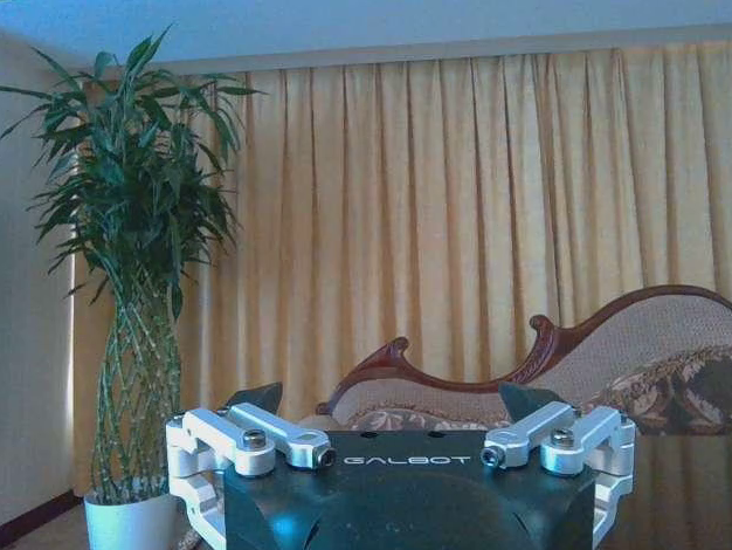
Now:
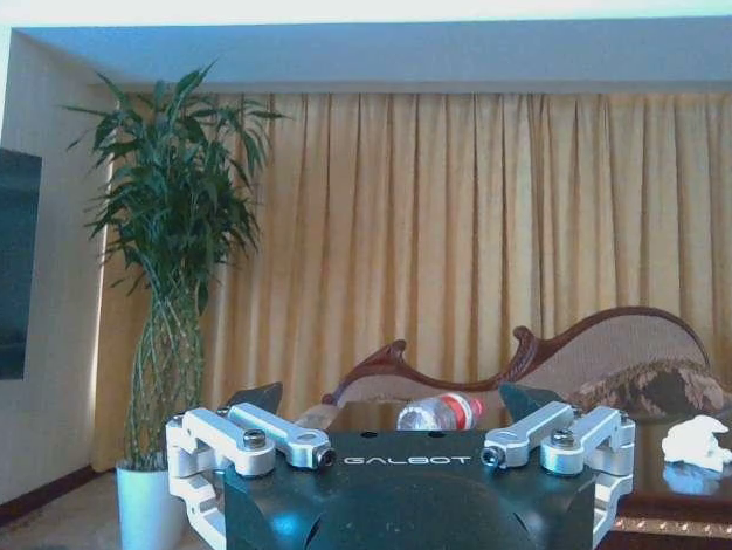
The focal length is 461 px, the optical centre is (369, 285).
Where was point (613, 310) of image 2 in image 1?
[642, 291]
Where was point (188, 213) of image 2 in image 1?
[150, 206]
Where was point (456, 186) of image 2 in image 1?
[456, 162]
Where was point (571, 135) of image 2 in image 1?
[582, 97]
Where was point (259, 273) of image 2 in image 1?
[243, 271]
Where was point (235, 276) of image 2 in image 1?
[217, 276]
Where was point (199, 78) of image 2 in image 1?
[151, 50]
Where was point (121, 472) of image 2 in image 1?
[89, 506]
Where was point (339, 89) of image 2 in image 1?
[320, 61]
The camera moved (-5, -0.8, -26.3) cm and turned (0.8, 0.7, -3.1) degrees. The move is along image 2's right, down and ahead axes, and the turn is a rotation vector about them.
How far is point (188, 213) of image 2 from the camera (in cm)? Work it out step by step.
In image 1: (150, 206)
Lens distortion: small
Without the rotation = (150, 206) rotated by (-0.8, -0.7, 3.1) degrees = (148, 200)
Shift in x = 148 - 188 = -40 px
Pixels from centre = 148 - 369 = -221 px
Depth = (focal length × move right - pixels from centre × move ahead) / shift = (461 × (-5) - (-221) × (-26.3)) / (-40) = (-2305 - 5812.3) / (-40) = -8117.3 / (-40) = 202.9 cm
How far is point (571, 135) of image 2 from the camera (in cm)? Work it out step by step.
In image 1: (582, 97)
Lens distortion: small
Without the rotation = (582, 97) rotated by (-0.8, -0.7, 3.1) degrees = (584, 117)
Shift in y = 117 - 135 = -18 px
Pixels from centre = 117 - 285 = -168 px
Depth = (focal length × move down - pixels from centre × move ahead) / shift = (461 × (-0.8) - (-168) × (-26.3)) / (-18) = (-368.8 - 4418.4) / (-18) = -4787.2 / (-18) = 266.0 cm
